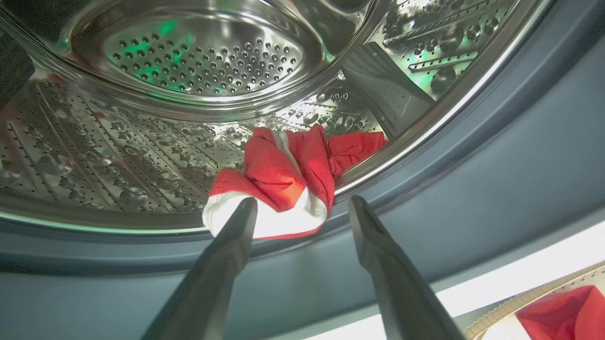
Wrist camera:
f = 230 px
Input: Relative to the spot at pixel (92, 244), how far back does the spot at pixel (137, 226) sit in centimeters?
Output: 2.8
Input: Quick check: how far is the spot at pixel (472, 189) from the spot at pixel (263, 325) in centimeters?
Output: 16.4
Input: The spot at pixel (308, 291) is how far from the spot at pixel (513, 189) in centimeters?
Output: 14.4
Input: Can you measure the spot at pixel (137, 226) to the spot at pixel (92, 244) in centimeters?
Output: 3.2
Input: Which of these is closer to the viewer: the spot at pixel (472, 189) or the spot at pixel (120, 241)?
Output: spot at pixel (472, 189)
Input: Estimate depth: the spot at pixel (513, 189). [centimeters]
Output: 11.3
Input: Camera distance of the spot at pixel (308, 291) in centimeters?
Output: 17.3
